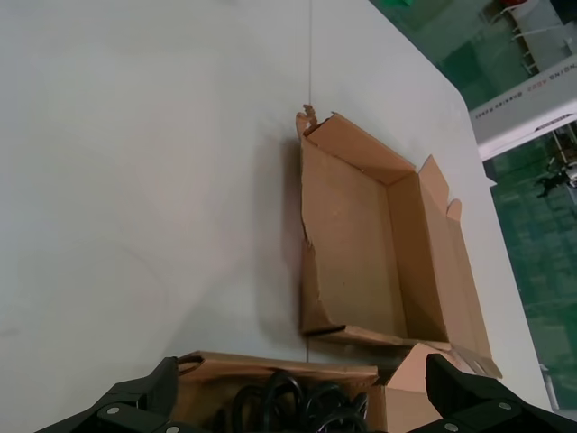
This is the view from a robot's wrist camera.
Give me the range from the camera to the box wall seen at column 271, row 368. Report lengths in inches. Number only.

9.4

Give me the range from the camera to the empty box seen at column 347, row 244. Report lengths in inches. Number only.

16.4

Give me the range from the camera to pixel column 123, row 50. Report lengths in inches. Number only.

12.8

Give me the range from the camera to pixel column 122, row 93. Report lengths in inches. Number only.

12.1

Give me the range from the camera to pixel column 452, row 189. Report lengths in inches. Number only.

26.8

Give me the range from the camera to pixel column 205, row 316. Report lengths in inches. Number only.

11.0

